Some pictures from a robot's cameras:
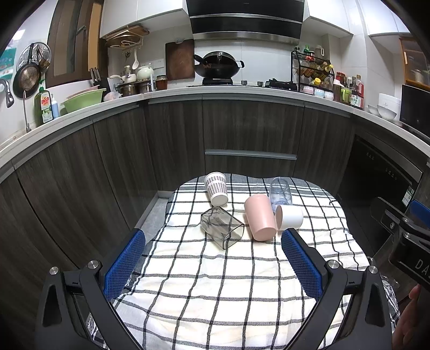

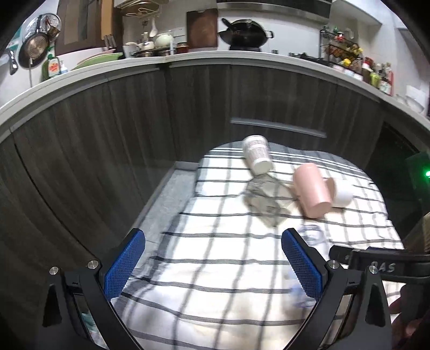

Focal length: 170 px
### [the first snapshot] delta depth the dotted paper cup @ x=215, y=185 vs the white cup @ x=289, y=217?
The dotted paper cup @ x=215, y=185 sits deeper in the scene than the white cup @ x=289, y=217, by 12.2cm.

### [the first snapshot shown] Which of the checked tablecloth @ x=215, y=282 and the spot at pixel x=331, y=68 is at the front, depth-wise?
Of the checked tablecloth @ x=215, y=282 and the spot at pixel x=331, y=68, the camera is closer to the checked tablecloth @ x=215, y=282.

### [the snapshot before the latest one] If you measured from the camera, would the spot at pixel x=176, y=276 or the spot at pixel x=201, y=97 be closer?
Measured from the camera, the closer of the spot at pixel x=176, y=276 and the spot at pixel x=201, y=97 is the spot at pixel x=176, y=276.

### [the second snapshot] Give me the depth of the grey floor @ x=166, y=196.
From the lens, the grey floor @ x=166, y=196 is about 103.5cm away.

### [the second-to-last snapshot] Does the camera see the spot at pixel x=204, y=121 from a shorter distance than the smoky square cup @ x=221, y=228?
no

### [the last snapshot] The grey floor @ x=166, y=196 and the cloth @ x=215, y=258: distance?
The Euclidean distance from the grey floor @ x=166, y=196 to the cloth @ x=215, y=258 measures 84.6cm.

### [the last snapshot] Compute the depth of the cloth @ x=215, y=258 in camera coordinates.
The camera is separated from the cloth @ x=215, y=258 by 24.6cm.

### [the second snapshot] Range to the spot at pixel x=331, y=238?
The depth at the spot at pixel x=331, y=238 is 25.3cm.

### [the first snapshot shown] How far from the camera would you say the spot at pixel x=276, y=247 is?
The camera sees the spot at pixel x=276, y=247 at a depth of 36.0cm.

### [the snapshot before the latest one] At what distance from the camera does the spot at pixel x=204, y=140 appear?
The distance from the camera to the spot at pixel x=204, y=140 is 98.3cm.

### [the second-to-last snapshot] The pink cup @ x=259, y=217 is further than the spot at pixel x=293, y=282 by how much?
The camera's distance to the pink cup @ x=259, y=217 is greater than its distance to the spot at pixel x=293, y=282 by 10.1cm.

